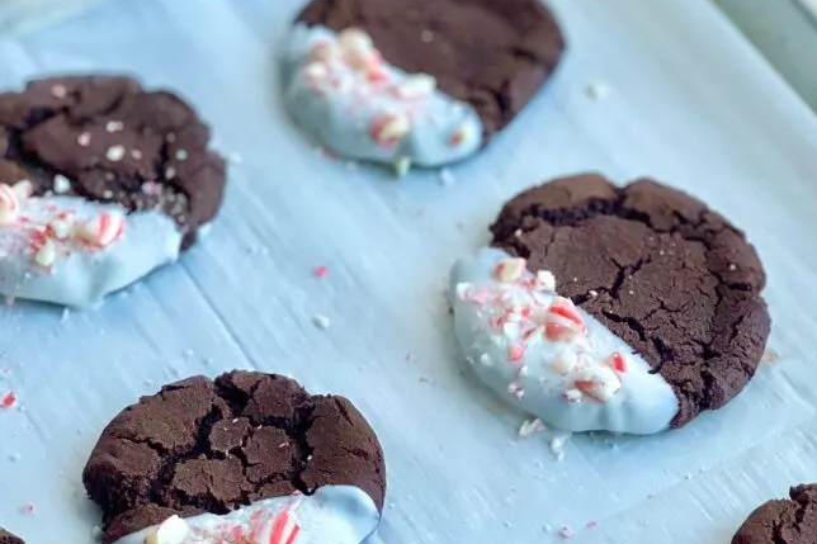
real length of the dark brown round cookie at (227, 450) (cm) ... 6.1
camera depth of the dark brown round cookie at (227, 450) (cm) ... 54.0
